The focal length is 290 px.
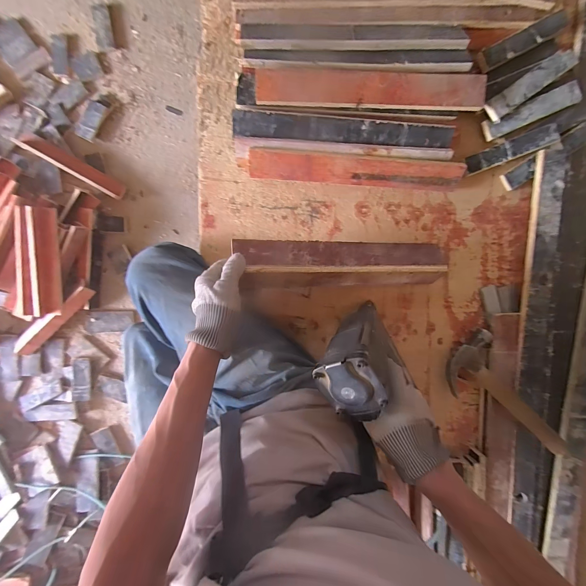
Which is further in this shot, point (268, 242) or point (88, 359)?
point (88, 359)

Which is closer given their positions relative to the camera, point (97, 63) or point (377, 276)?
point (377, 276)

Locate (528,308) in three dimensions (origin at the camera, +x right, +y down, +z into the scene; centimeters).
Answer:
(44.4, 2.8, 54.0)

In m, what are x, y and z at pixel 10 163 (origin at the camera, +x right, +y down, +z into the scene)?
(-0.990, -0.453, 1.004)

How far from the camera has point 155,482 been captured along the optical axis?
0.953ft

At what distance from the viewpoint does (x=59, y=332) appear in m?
1.151

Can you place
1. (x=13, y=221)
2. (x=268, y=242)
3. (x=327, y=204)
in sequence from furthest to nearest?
(x=13, y=221) → (x=327, y=204) → (x=268, y=242)

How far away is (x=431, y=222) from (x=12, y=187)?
1.361 m

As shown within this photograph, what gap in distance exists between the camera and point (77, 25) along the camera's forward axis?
1018 millimetres

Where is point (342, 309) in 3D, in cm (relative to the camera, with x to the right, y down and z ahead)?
(9.6, 3.2, 55.9)

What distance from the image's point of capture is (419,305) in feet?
1.850

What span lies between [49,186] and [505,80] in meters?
1.402

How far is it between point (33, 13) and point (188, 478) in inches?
61.94

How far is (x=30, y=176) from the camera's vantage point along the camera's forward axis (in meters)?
1.098

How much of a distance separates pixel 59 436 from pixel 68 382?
0.216m

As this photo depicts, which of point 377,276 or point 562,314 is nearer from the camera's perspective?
point 377,276

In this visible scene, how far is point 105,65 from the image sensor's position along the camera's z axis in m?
1.043

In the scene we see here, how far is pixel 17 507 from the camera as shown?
1.134 m

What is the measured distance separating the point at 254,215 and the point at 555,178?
1.728ft

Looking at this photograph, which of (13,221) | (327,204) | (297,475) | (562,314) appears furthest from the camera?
(13,221)

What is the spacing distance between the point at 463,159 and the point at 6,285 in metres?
1.472

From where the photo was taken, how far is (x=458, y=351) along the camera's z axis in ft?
1.821

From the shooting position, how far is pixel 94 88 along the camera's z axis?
104.9 centimetres
